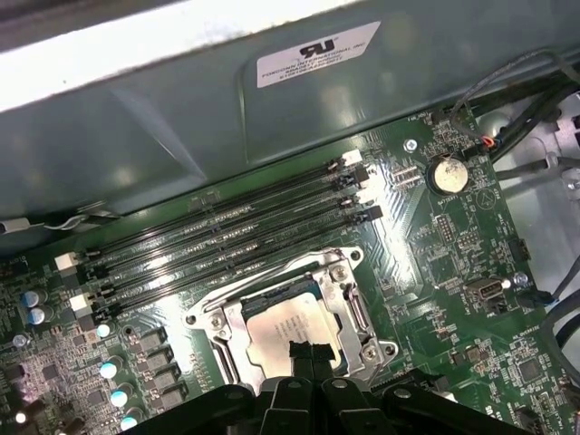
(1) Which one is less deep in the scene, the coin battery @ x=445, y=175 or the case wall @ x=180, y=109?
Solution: case wall
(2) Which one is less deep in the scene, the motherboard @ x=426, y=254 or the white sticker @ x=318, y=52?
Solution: white sticker
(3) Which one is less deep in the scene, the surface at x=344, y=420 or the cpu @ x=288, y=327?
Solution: surface at x=344, y=420
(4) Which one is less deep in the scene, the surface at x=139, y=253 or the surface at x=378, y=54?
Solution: surface at x=378, y=54
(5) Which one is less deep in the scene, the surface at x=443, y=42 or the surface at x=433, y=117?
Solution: surface at x=443, y=42
